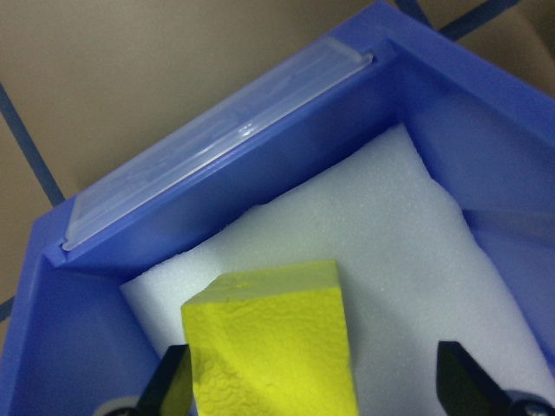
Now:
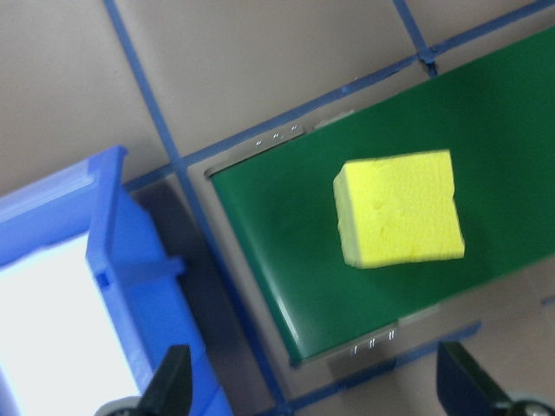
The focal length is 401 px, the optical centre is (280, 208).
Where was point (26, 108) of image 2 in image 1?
out of view
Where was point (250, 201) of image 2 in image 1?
out of view
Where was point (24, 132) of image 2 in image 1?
[173, 33]
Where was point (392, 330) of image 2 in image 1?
out of view
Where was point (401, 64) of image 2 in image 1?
out of view
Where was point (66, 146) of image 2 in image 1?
[243, 46]
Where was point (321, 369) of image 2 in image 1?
out of view
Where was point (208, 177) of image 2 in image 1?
out of view
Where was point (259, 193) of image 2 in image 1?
out of view
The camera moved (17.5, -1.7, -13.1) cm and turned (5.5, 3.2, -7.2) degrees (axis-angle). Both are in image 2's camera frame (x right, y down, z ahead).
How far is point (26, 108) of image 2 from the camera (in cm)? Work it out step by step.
Match in image 1: out of view, so can't triangulate
Depth ≈ 37.8 cm
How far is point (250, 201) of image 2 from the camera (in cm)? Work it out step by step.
Match in image 1: out of view, so can't triangulate
Depth ≈ 28.6 cm
